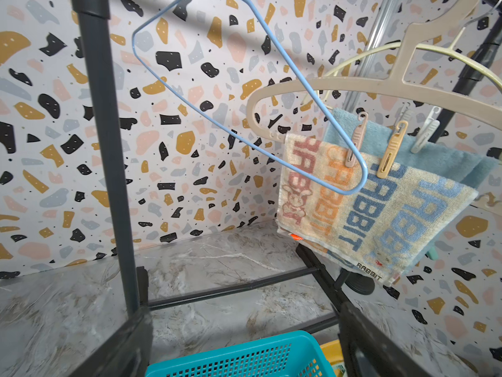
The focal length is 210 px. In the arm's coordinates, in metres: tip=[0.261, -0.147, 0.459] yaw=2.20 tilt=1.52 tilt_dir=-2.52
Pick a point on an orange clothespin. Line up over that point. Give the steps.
Orange clothespin: pixel (390, 150)
Spot straight below the gripper: below the image
Offset right in the image: about 0.222 m
Offset up in the image: about 0.255 m
Image right, in the arm's axes = (cos(yaw), sin(yaw)) = (cos(2.20), sin(2.20)) = (-0.589, 0.808)
Image up, in the arm's axes = (-sin(yaw), cos(yaw)) = (-0.808, -0.589)
Move = offset right * image right + offset up * image up = 0.222 * (-0.589, 0.808) + 0.255 * (-0.808, -0.589) = (-0.337, 0.029) m
New position = tip + move = (0.261, -0.147) + (-0.337, 0.029) = (-0.076, -0.118) m
Distance to move = sqrt((-0.337)^2 + 0.029^2) = 0.338 m
Lined up before moving (within 0.02 m)? 0.338 >= 0.02, so no
